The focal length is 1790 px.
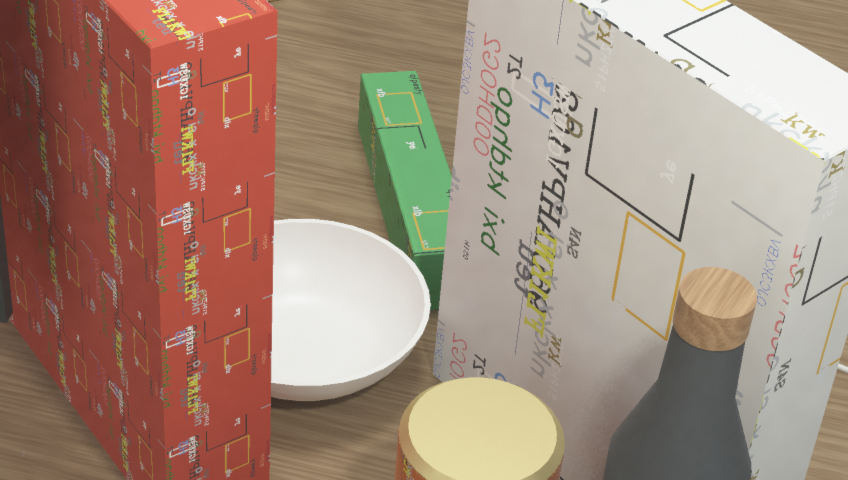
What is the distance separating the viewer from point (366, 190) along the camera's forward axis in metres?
1.097

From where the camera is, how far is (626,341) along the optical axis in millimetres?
830

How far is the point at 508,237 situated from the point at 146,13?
237 mm

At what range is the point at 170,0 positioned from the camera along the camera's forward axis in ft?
2.362

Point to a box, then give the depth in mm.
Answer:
(407, 169), 1046 mm

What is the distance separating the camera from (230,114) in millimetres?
738

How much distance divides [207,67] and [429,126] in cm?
37.4

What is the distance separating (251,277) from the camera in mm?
803

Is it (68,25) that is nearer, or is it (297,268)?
(68,25)

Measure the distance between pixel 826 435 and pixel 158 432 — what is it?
36.2 cm

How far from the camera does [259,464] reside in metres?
0.885

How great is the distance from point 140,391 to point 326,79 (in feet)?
1.299

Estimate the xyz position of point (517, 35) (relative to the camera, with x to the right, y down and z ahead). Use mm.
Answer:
(42, -92, 806)

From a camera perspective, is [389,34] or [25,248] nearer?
[25,248]

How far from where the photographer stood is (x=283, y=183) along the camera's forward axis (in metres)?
1.097

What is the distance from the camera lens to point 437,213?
3.333ft

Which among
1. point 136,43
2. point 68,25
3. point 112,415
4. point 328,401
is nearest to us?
point 136,43

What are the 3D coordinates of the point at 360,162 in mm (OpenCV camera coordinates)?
(-40, -48, 1119)
